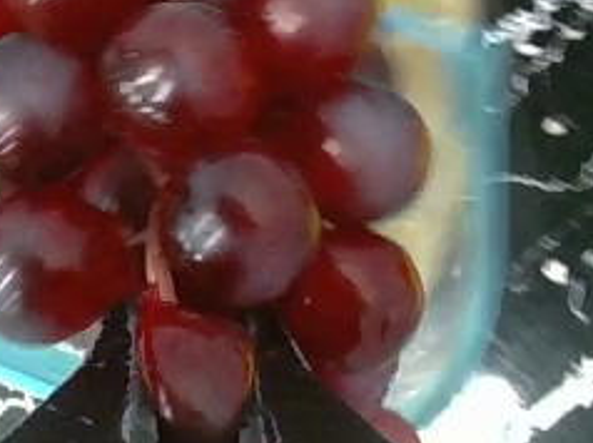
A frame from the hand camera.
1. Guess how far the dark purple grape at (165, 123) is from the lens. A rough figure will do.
The dark purple grape at (165, 123) sits about 0.12 m away.
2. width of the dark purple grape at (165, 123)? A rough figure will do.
I'd say 0.02 m.
